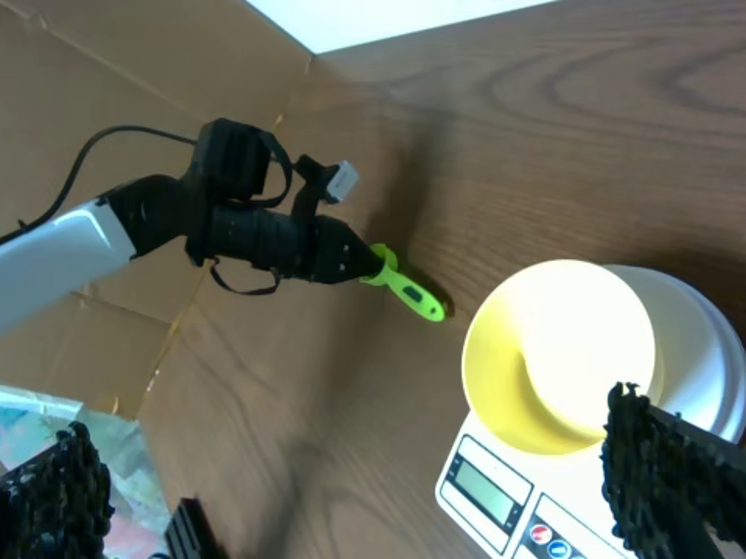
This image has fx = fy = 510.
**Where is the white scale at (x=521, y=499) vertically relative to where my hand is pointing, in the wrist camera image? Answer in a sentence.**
Offset is 20.7 centimeters down.

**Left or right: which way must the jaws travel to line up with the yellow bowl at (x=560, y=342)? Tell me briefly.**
From what I can see, right.

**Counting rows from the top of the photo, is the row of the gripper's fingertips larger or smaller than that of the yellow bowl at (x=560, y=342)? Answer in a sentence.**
The row number is larger for the gripper's fingertips.

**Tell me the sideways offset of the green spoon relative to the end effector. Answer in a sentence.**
It comes to 8.2 centimeters right.

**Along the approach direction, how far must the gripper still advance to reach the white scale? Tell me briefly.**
Still 17.6 centimeters.

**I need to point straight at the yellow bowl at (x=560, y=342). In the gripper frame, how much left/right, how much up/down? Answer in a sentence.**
You'd move 14.8 centimeters right and 10.7 centimeters down.

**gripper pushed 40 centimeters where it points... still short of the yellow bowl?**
no

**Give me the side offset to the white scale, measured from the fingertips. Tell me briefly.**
Best guess: 12.5 centimeters right.

